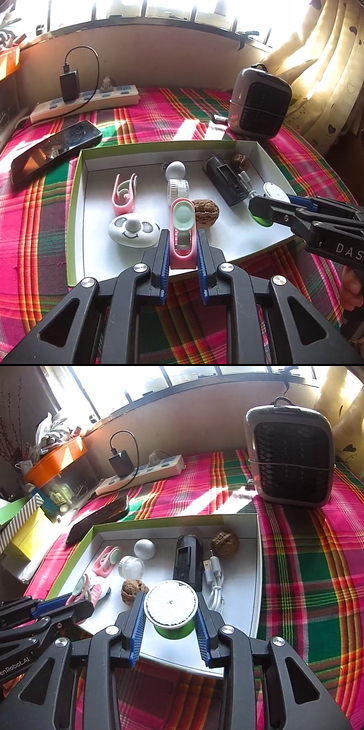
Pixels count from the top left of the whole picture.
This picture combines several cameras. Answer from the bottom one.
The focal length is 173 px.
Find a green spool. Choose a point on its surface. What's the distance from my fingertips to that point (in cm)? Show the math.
Where the fingertips would meet: pixel (169, 601), depth ≈ 12.9 cm
Green spool: pixel (171, 609), depth ≈ 10.1 cm
Ahead = object depth - fingertip depth = 10.1 - 12.9 = -2.8 cm
Right of the fingertips ≈ 0.1 cm
Down from the fingertips ≈ -0.3 cm
Total distance = √(ahead² + right² + down²) = √((-2.8)² + 0.1² + (-0.3)²) = 2.8 cm
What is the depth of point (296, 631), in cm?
10.2
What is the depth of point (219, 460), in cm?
34.9
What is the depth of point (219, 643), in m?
0.074
